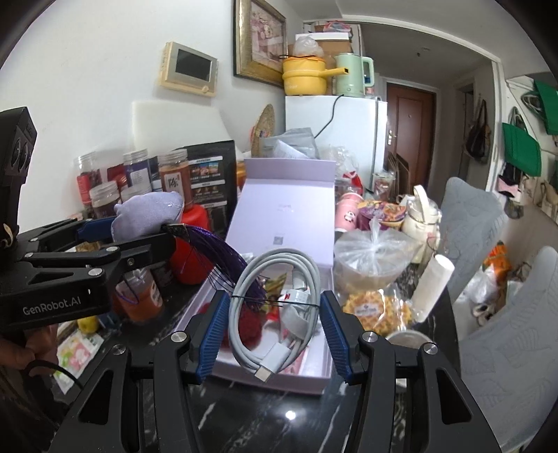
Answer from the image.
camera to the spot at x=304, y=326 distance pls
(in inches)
approx. 4.1 in
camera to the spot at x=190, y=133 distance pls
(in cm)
approx. 56.2 cm
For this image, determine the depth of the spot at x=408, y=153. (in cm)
approx. 296.3 cm
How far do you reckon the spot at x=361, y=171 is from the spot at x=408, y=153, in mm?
approx. 2974 mm
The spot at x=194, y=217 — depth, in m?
approx. 0.379 m
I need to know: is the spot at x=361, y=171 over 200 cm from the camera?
no
